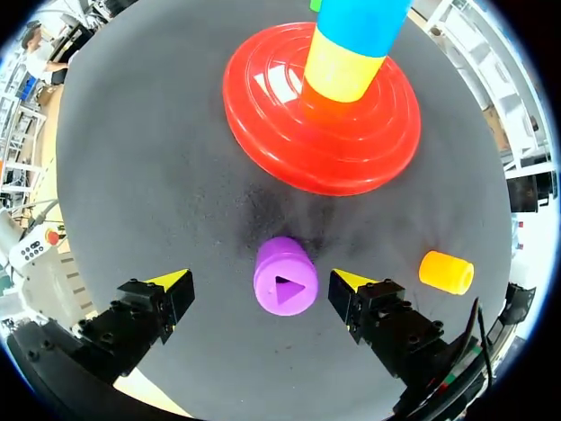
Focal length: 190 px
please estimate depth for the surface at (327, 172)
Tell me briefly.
About 11.0 centimetres from the camera.

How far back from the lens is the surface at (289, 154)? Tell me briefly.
That's 10.9 centimetres.

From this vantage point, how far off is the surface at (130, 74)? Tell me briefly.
Roughly 13.0 centimetres from the viewpoint.

